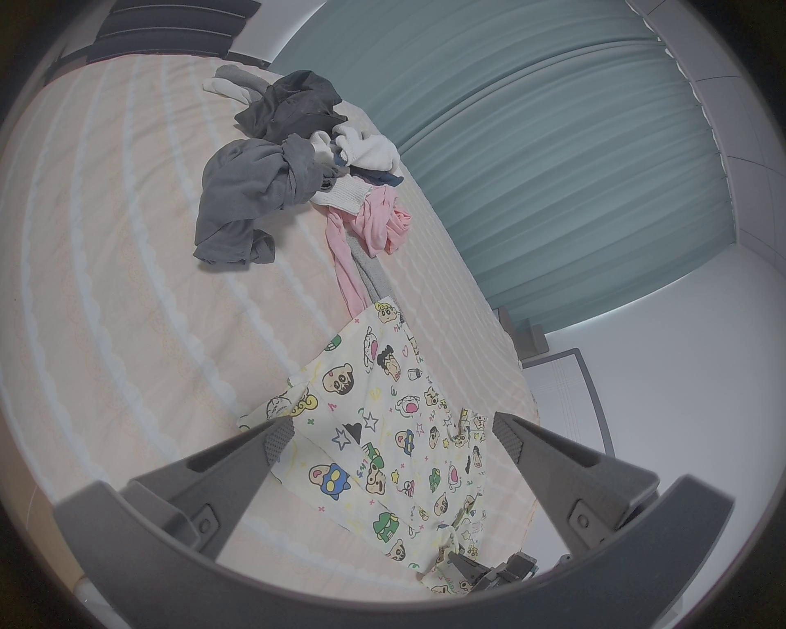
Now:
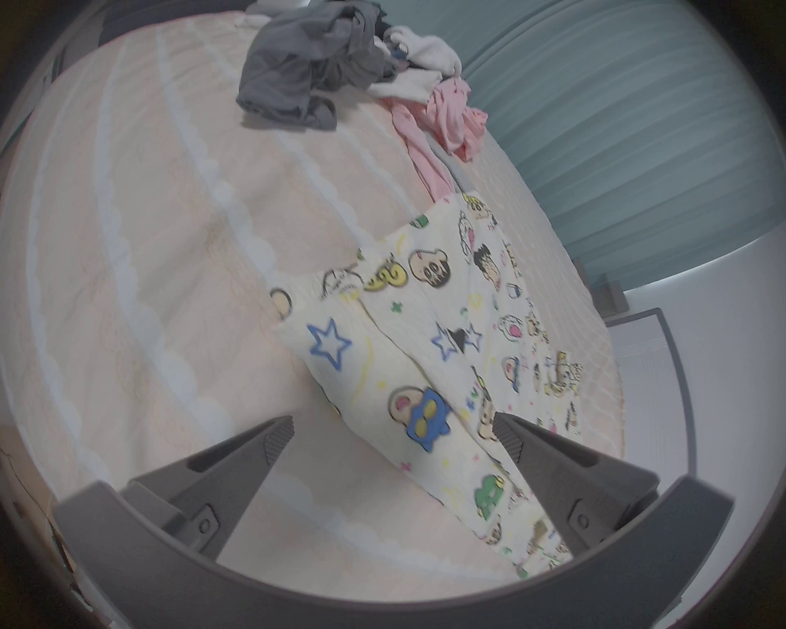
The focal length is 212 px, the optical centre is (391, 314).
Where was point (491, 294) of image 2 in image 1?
[389, 385]
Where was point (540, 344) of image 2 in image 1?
[438, 411]
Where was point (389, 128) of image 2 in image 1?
[322, 242]
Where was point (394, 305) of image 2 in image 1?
[309, 420]
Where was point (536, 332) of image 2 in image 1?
[433, 402]
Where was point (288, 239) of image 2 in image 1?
[242, 379]
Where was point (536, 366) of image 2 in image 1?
[433, 429]
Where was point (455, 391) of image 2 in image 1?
[348, 466]
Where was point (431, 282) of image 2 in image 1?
[339, 391]
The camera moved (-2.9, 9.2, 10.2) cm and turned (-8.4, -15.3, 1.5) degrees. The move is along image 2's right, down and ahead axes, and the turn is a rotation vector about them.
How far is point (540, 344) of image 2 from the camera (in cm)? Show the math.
Same point in image 1: (438, 411)
Lens distortion: too large to triangulate
Estimated depth: about 30.1 cm
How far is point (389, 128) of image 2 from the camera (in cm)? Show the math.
Same point in image 1: (322, 242)
Lens distortion: too large to triangulate
Estimated depth: about 24.5 cm
